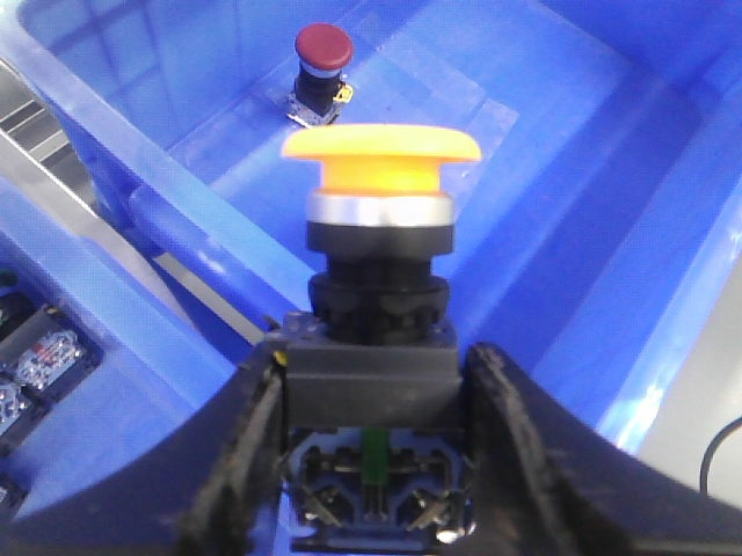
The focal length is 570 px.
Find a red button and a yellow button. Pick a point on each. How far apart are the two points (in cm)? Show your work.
Red button: at (322, 43), depth ≈ 35.2 cm
Yellow button: at (369, 159), depth ≈ 10.7 cm
Gap in the image plane ≈ 11.6 cm
Depth gap = 35.2 - 10.7 = 24.5 cm
Total distance = sqrt(gap in the image plane^2 + depth gap^2) = sqrt(11.6^2 + 24.5^2) = 27.1 cm
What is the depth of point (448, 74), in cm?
48.2
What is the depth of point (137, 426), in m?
0.323
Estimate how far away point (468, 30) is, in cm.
50.7
